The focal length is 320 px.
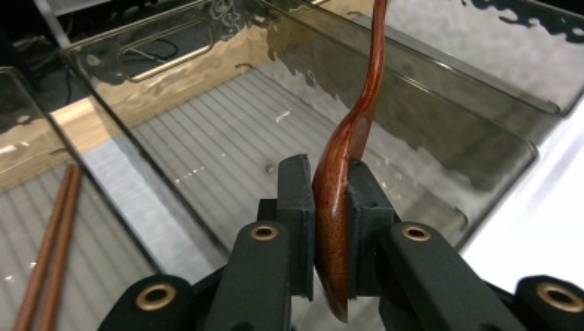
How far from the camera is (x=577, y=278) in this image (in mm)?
201

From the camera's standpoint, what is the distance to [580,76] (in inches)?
10.90

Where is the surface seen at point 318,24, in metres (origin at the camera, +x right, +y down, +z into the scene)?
(0.022, -0.117, 0.265)

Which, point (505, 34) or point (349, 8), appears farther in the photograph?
point (349, 8)

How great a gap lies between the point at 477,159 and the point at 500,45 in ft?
0.605

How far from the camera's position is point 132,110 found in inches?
10.70

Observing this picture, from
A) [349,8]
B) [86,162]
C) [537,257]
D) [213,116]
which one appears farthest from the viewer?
[349,8]

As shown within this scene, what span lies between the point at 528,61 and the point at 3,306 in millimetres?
440

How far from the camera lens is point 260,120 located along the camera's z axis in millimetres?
281

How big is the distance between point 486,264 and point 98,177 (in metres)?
0.275

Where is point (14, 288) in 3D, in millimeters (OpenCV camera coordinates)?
(-163, 72, 188)

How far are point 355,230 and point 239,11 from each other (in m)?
0.269

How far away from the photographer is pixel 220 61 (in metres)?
0.311

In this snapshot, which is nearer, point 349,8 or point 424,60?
point 424,60

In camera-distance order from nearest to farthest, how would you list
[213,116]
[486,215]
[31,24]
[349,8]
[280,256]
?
[280,256], [486,215], [213,116], [349,8], [31,24]

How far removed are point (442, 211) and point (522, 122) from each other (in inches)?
2.96

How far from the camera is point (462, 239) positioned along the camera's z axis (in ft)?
0.447

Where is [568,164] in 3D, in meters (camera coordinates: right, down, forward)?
(0.223, -0.001, 0.259)

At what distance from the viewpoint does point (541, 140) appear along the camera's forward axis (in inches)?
7.52

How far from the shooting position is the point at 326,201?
89 mm

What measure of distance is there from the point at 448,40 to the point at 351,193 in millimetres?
331

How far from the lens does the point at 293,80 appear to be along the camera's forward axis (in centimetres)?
29.3

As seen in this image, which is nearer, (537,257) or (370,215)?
(370,215)
